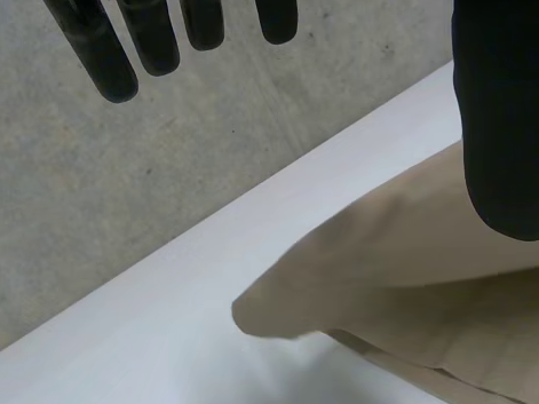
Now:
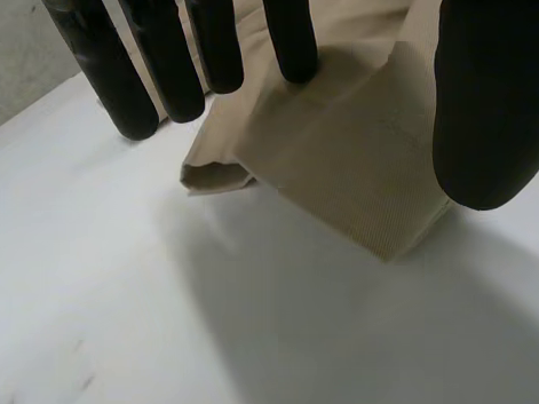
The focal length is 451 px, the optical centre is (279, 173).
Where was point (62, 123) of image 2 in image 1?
[174, 297]
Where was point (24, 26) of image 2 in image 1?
[137, 188]
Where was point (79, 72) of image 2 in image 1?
[183, 234]
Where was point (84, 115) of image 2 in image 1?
[200, 290]
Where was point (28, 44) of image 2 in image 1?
[138, 205]
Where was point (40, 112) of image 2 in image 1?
[144, 278]
